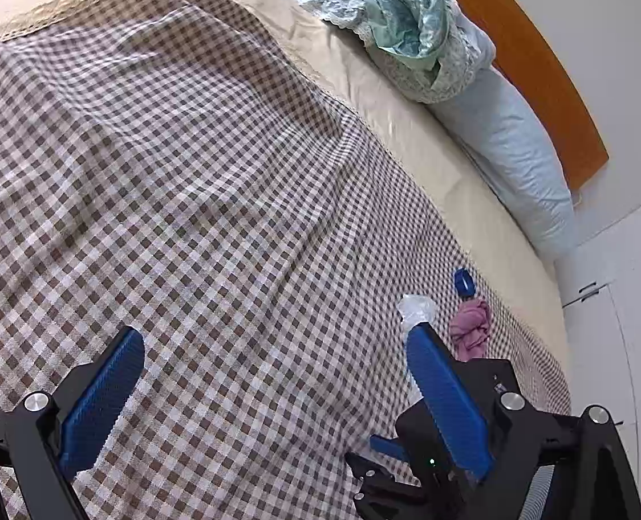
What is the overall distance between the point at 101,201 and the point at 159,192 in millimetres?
45

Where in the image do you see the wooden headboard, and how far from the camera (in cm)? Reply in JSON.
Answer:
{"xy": [507, 16], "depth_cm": 116.9}

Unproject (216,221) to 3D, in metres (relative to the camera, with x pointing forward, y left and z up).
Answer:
(0.263, 0.081, 0.030)

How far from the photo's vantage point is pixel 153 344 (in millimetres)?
195

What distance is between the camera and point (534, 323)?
0.861m

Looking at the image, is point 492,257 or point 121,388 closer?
point 121,388

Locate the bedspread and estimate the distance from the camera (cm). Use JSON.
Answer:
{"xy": [108, 193], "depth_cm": 20.8}

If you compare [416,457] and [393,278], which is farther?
[393,278]

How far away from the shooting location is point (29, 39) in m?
0.193

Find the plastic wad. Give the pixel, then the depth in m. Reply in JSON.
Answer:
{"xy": [416, 310], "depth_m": 0.392}

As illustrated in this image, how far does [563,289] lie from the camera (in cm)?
174.4

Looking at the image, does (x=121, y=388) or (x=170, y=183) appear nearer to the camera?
(x=121, y=388)

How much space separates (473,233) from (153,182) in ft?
2.258

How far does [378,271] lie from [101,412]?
0.347m

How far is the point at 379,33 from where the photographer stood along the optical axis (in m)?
0.722

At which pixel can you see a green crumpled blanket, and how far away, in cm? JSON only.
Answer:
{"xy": [393, 16], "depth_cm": 70.1}

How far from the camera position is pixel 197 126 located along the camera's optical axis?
11.38 inches

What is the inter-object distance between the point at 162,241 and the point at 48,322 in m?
0.099

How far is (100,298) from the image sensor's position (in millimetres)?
183

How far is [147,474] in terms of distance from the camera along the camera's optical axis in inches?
6.11

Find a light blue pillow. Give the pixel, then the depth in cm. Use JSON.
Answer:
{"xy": [512, 159], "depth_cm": 98.1}

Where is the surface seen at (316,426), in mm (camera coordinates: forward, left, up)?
(250, 0, -129)
